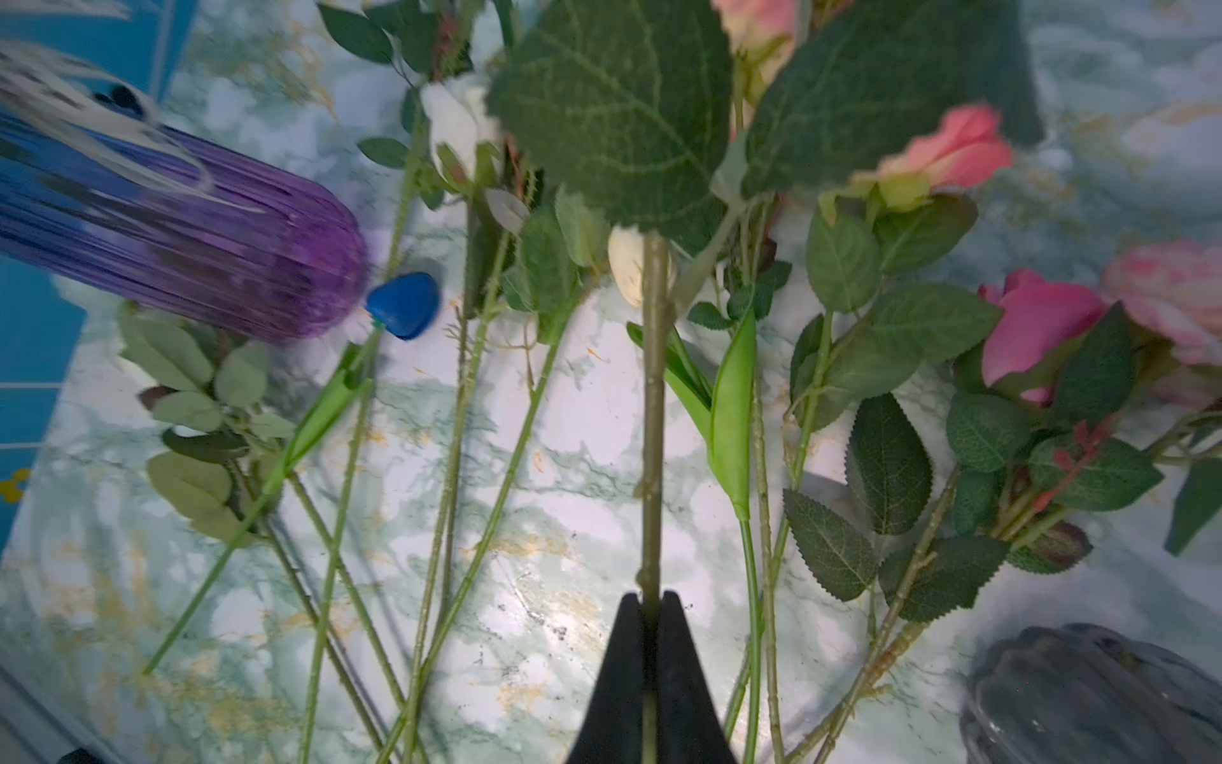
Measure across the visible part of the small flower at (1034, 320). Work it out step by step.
True size ≈ 4.0 cm
Endpoints: (1013, 272), (1048, 351)
Size in the image = sqrt((1048 - 1013)^2 + (351 - 272)^2) = 86 px
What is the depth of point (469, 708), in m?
0.258
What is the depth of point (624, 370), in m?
0.259
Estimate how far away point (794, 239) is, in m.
0.247
